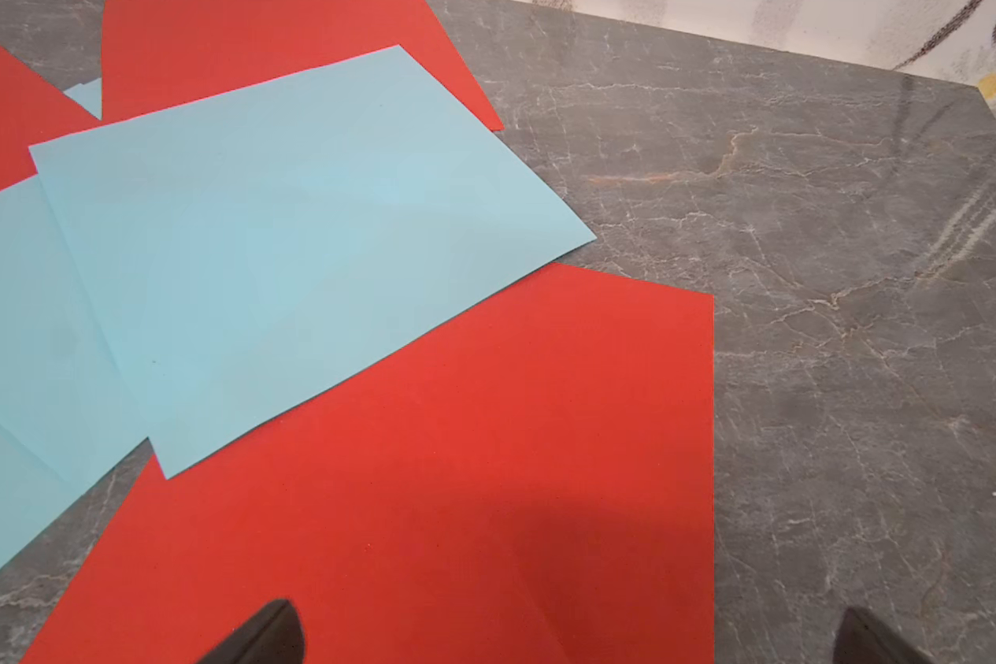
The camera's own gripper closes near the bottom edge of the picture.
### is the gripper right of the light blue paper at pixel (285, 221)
yes

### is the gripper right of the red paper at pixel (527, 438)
yes

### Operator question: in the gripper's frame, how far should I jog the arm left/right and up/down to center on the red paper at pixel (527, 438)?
left 14 millimetres, down 33 millimetres

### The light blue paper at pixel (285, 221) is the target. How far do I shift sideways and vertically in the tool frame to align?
left 132 millimetres, up 21 millimetres

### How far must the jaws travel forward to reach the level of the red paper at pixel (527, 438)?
100 millimetres

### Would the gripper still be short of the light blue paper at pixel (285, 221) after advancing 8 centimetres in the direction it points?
yes

